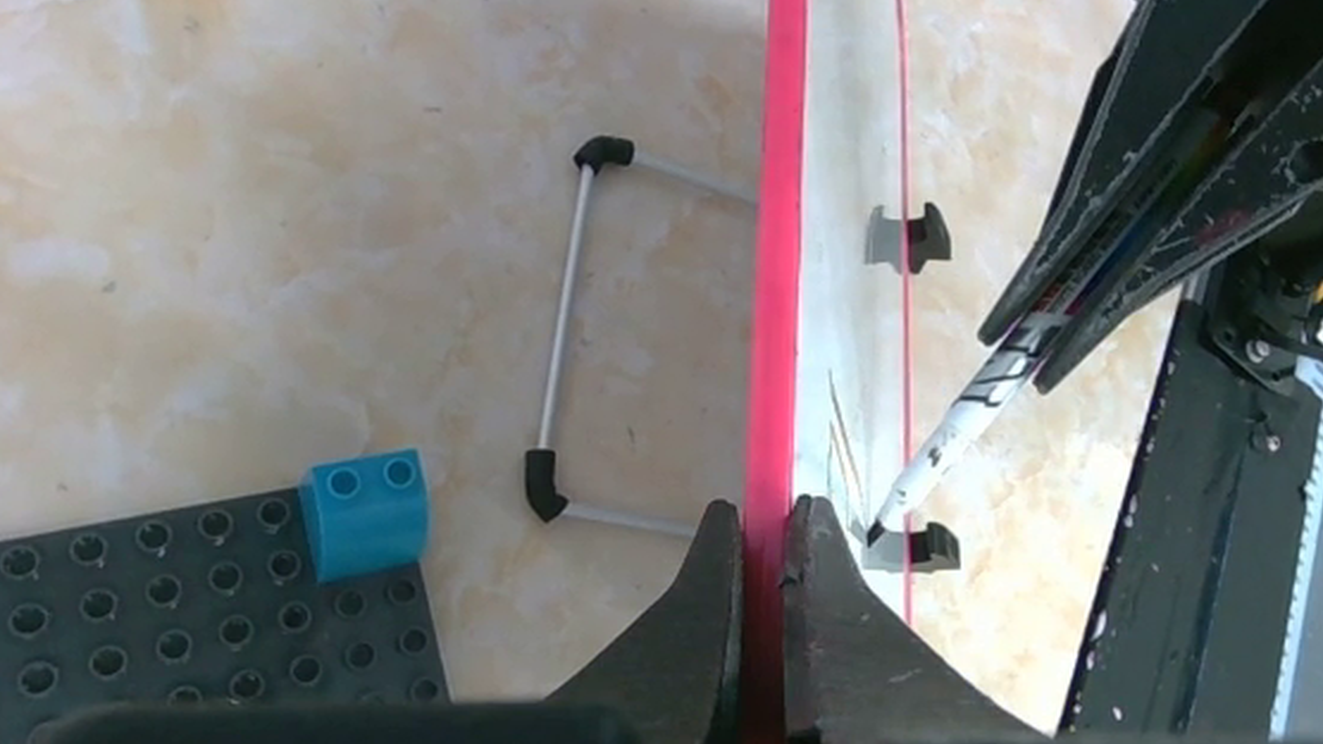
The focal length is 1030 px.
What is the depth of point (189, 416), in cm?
32.0
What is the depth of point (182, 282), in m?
0.330
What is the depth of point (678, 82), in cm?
45.0
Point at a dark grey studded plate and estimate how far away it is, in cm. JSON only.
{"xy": [156, 606], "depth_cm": 29.1}
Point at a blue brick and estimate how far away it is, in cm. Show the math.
Location: (365, 509)
Opposite edges: (306, 527), (427, 503)
Size in pixels = sqrt((427 - 306)^2 + (527 - 503)^2) = 123 px
Actual size ≈ 3.4 cm
Depth = focal length * actual size / size in pixels = 1030 * 3.4 / 123 = 28.5 cm
